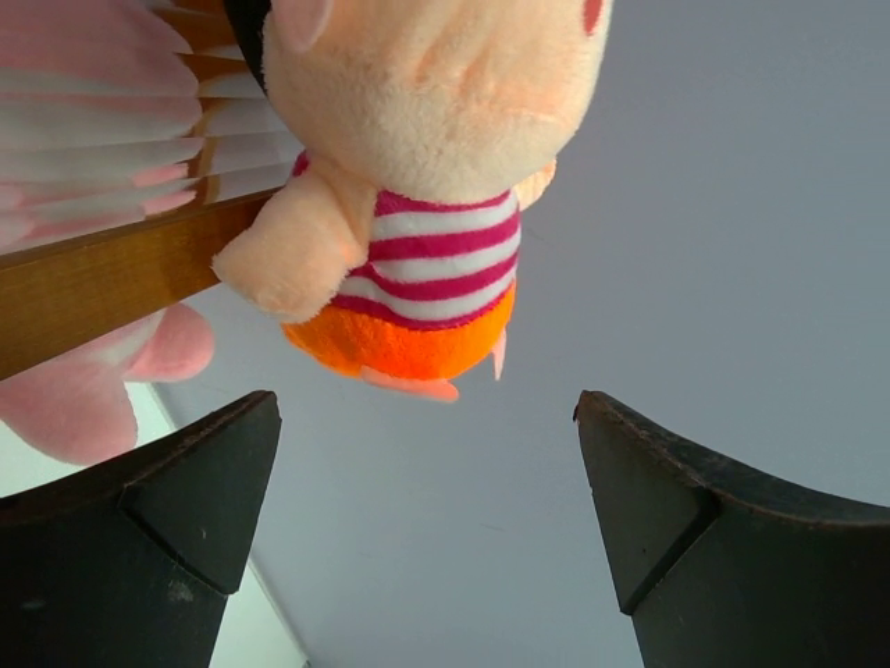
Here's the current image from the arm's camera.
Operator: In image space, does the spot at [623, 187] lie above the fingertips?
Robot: Yes.
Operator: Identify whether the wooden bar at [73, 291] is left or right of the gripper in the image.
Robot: Looks like left.
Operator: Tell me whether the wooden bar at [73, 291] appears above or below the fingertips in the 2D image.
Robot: The wooden bar at [73, 291] appears above the fingertips in the 2D image.
